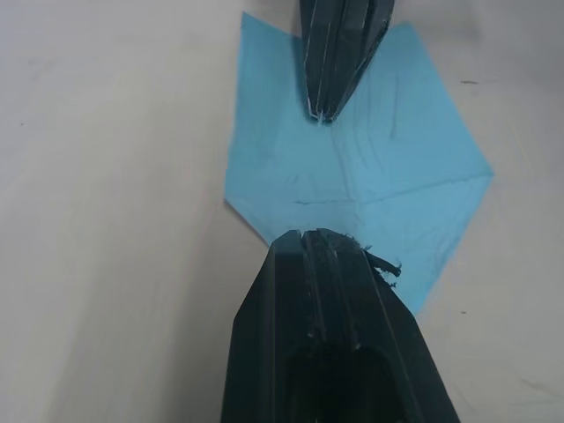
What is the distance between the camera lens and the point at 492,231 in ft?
0.33

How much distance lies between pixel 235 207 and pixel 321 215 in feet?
0.09

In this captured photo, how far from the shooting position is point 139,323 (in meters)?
0.09

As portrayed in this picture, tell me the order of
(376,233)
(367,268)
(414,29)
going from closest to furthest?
1. (367,268)
2. (376,233)
3. (414,29)

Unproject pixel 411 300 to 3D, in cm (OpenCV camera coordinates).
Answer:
(3.4, 2.3, 8.9)

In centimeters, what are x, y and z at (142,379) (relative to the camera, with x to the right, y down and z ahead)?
(-3.3, 4.0, 8.2)

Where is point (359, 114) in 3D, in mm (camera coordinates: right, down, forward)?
(26, -33, 117)

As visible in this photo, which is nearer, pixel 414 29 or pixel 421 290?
pixel 421 290

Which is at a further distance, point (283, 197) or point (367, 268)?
point (283, 197)

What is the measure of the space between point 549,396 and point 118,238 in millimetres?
116

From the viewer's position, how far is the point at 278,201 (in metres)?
0.10

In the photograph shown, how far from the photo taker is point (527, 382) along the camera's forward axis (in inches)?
3.19

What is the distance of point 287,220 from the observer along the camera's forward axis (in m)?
0.10

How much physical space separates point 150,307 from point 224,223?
30mm

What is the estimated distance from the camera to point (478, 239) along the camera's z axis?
0.10 m

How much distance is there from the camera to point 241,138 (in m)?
0.11

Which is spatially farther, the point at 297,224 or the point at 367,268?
the point at 297,224

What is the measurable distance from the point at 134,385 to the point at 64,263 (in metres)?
0.04

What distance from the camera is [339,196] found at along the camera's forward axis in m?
0.10

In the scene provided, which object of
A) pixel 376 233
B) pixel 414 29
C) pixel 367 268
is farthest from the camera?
pixel 414 29

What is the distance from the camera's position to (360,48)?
0.11 metres

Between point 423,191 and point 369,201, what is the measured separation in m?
0.02

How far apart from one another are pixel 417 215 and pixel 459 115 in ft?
0.15
